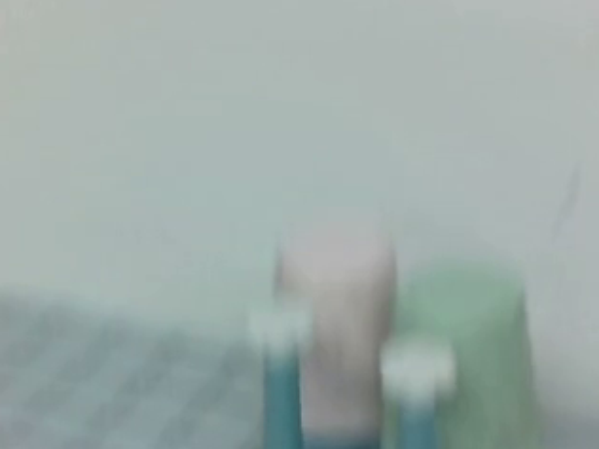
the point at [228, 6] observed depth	59 cm
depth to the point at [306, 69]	58 cm
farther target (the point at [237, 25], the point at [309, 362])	the point at [237, 25]
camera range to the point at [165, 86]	62 cm
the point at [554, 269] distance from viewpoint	57 cm
